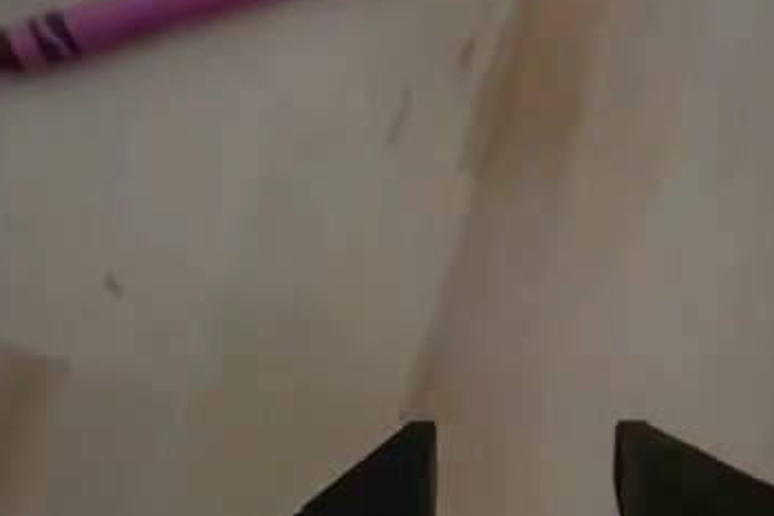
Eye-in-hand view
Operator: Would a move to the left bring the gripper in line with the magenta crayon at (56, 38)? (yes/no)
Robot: Yes
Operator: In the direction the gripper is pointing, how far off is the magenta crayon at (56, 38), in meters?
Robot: Roughly 0.051 meters
